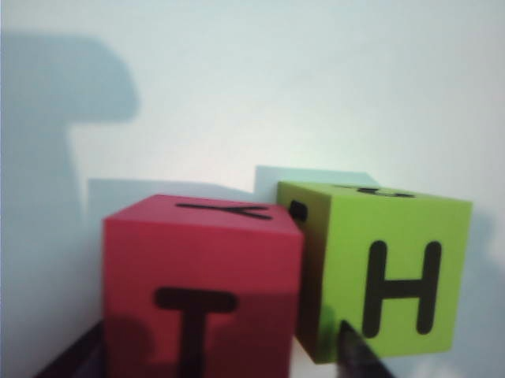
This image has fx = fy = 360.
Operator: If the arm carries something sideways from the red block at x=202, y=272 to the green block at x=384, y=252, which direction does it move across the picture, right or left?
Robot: right
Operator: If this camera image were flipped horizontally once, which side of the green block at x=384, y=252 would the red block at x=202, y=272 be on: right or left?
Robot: right
